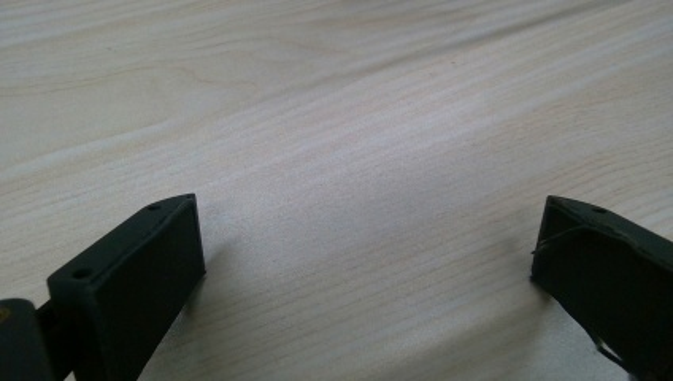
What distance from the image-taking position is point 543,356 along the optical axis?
0.296 feet

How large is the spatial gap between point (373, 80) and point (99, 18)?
0.122 meters

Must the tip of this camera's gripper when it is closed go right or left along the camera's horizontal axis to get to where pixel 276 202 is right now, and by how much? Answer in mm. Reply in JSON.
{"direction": "left", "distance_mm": 29}

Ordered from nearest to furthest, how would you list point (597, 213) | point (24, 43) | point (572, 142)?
1. point (597, 213)
2. point (572, 142)
3. point (24, 43)

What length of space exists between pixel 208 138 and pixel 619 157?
0.140 meters

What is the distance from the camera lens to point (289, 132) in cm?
12.1

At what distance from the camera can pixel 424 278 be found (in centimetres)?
9.9

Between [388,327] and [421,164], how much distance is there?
53 millimetres

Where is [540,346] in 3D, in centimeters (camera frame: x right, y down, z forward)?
(5.4, 4.2, 9.1)

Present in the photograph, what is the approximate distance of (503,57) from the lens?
13.5cm

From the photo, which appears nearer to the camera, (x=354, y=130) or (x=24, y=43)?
(x=354, y=130)

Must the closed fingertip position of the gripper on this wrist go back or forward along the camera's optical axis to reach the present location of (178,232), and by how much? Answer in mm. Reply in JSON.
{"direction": "back", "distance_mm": 36}

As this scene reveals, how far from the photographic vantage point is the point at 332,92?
0.128 meters

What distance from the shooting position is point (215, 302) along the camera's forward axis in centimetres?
9.7

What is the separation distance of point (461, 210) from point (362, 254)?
34 mm

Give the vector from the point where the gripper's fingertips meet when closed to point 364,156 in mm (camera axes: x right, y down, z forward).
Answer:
(0, -19, 3)

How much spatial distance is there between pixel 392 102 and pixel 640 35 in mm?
108

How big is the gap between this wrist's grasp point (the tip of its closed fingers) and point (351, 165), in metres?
0.016

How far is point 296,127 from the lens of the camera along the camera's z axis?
122 millimetres

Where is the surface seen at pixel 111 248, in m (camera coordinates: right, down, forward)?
(-0.042, 0.011, 0.064)

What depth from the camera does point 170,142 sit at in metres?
0.120

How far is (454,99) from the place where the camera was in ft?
0.414

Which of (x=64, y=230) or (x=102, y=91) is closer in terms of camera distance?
(x=64, y=230)

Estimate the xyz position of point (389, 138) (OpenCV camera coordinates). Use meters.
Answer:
(0.018, -0.018, 0.119)

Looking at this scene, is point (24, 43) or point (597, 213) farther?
point (24, 43)

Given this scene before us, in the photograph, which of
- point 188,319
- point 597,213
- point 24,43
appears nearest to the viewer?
point 597,213
